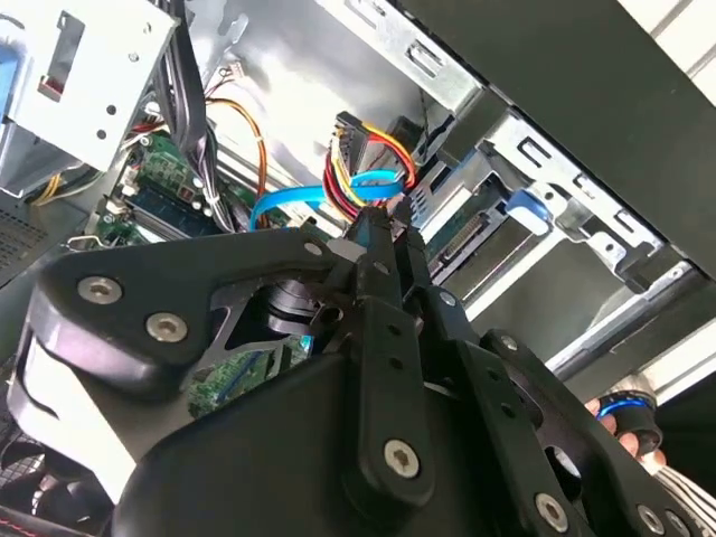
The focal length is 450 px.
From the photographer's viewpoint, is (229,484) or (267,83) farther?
(267,83)

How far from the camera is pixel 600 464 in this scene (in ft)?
0.290

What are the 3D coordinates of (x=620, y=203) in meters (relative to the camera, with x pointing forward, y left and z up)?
(0.152, -0.091, 0.022)

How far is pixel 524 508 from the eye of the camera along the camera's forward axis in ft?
0.209

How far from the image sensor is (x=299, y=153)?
1.044ft

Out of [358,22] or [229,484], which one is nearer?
[229,484]

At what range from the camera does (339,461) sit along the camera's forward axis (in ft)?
0.215

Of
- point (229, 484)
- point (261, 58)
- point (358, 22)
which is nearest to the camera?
point (229, 484)

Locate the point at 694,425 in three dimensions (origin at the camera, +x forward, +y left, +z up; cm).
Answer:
(69.7, -53.8, -25.3)

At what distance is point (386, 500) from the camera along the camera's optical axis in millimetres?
57

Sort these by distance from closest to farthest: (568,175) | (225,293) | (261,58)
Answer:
(225,293) < (568,175) < (261,58)

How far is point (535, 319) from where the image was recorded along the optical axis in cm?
24.9

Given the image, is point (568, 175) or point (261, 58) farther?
point (261, 58)

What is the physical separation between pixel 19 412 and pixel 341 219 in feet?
0.884

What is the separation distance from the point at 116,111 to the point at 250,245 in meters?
0.088

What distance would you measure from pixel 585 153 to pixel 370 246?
0.243 ft

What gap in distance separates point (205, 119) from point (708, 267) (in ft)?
0.681

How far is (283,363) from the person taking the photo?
34.7 centimetres

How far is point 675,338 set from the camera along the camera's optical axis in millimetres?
176

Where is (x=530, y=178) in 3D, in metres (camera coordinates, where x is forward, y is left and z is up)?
(0.149, -0.059, 0.030)

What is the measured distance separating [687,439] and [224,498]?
887 mm

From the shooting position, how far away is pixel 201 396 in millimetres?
430
